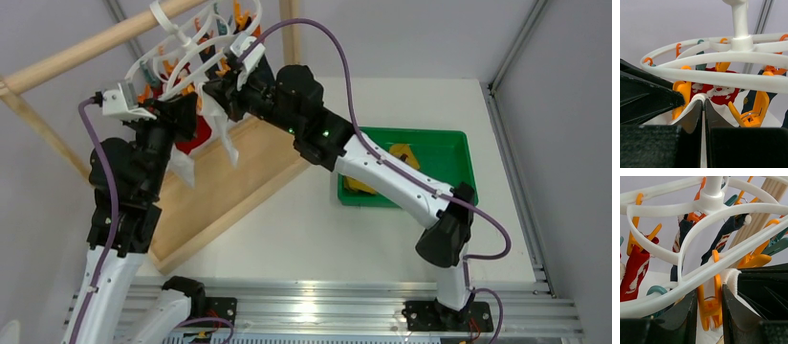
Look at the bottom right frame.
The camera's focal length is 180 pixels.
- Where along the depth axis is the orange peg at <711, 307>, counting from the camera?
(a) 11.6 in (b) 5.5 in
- b
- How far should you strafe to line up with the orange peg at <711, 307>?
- Right by 0.1 in
